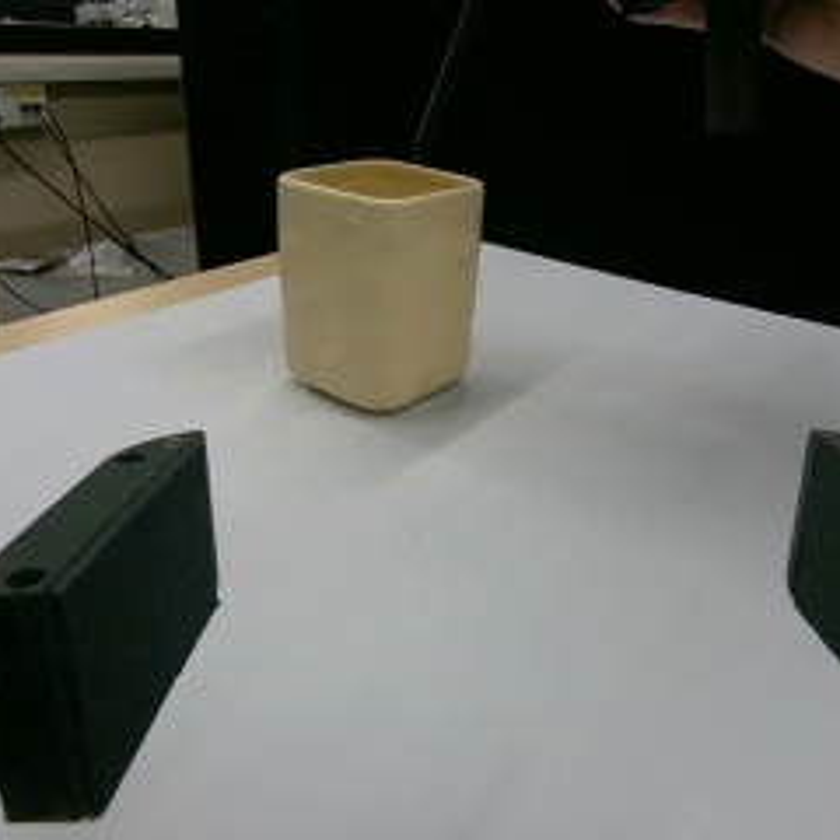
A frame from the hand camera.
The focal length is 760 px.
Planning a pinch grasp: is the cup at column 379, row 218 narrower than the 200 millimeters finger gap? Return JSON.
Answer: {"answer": true}
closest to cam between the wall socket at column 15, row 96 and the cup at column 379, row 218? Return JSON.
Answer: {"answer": "cup"}
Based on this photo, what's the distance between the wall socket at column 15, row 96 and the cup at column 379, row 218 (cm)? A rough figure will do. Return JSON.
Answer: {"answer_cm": 140}
